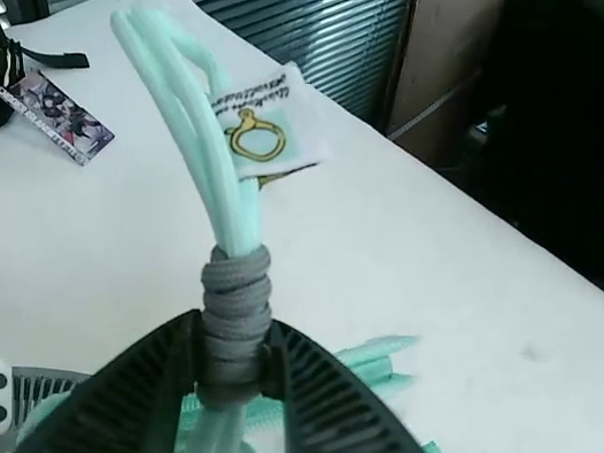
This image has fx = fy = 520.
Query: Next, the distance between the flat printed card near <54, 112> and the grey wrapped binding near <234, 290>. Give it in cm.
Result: 40.6 cm
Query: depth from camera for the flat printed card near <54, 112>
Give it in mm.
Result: 466 mm
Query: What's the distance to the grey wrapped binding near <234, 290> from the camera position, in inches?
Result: 4.8 in
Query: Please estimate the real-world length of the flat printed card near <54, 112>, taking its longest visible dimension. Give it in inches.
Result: 3.6 in
